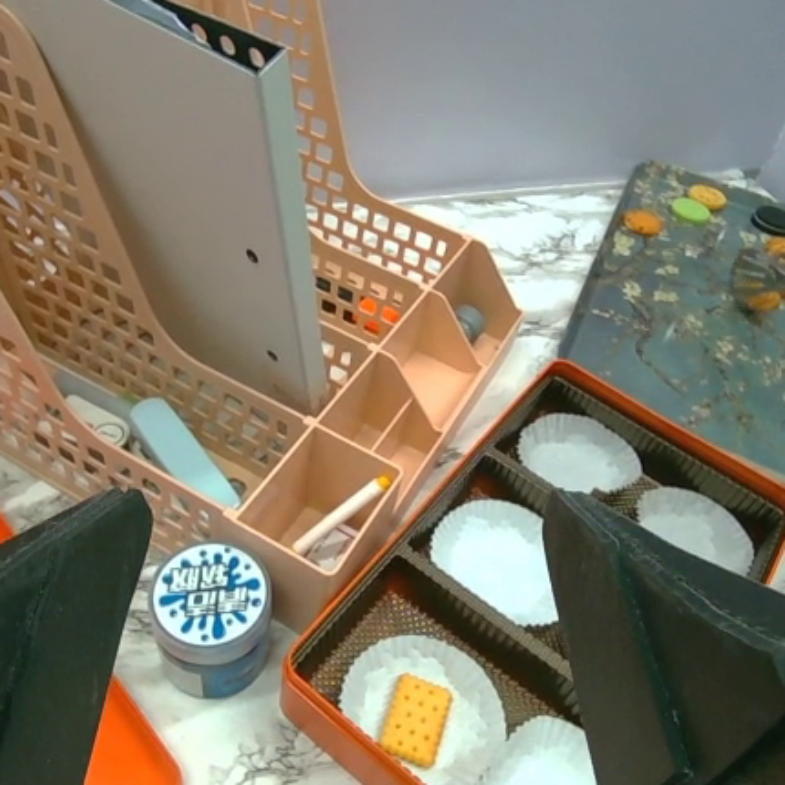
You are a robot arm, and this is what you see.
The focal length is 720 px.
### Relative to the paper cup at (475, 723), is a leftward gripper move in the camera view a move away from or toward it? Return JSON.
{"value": "away from"}

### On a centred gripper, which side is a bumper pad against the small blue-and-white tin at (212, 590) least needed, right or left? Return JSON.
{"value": "right"}

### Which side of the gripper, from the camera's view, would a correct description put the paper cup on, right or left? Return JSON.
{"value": "right"}

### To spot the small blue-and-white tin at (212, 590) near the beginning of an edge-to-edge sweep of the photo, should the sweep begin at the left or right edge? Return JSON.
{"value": "left"}

